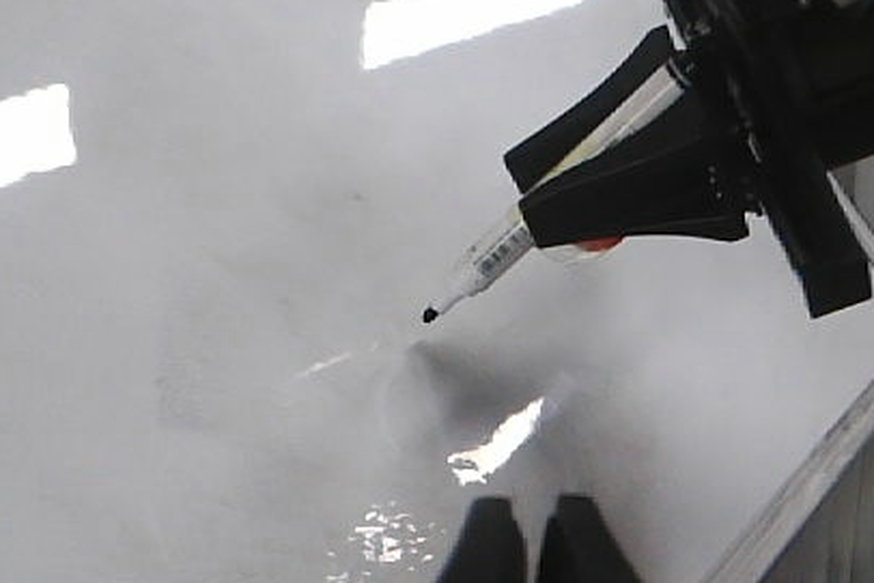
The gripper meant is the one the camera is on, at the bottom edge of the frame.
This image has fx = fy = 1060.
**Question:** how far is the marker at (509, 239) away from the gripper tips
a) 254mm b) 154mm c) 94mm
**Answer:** a

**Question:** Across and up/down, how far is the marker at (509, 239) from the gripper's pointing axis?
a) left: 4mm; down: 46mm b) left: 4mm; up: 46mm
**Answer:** a

